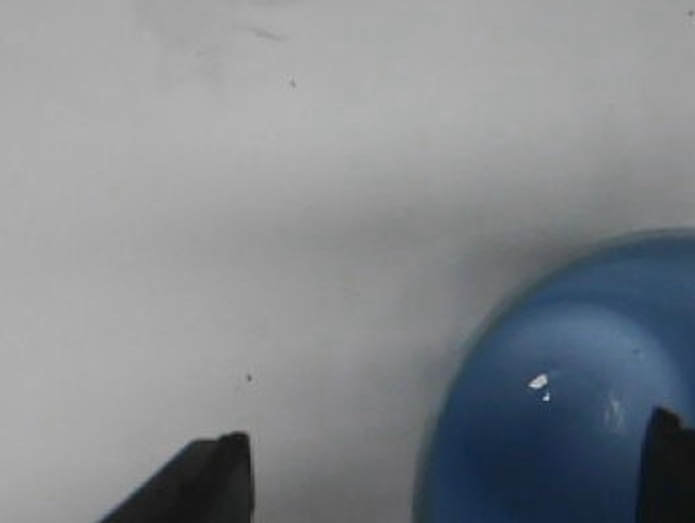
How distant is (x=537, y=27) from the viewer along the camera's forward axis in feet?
0.656

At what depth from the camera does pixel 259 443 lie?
200 millimetres

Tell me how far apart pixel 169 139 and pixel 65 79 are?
0.023m

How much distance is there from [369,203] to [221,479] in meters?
0.105

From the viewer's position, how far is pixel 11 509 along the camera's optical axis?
0.660ft

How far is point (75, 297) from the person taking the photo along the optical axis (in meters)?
0.202

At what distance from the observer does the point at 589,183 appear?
19.9 cm

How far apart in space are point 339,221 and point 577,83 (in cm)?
5.6

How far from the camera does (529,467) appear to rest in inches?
7.66

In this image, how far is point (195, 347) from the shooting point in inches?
7.91

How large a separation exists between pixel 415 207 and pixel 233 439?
9.5cm

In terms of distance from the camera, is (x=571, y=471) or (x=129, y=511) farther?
(x=571, y=471)

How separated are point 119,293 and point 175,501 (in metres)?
0.111

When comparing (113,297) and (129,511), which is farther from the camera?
(113,297)

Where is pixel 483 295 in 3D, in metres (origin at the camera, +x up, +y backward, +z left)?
(-0.007, -0.199, -0.028)

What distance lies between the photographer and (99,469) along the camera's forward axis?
20.1 cm

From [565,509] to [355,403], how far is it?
0.047 metres

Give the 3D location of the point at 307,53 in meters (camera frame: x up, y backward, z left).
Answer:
(0.042, -0.201, 0.008)

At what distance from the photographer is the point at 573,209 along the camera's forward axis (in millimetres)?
199

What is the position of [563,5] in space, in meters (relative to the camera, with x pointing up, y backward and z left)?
(0.052, -0.200, -0.044)

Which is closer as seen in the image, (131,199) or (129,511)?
(129,511)
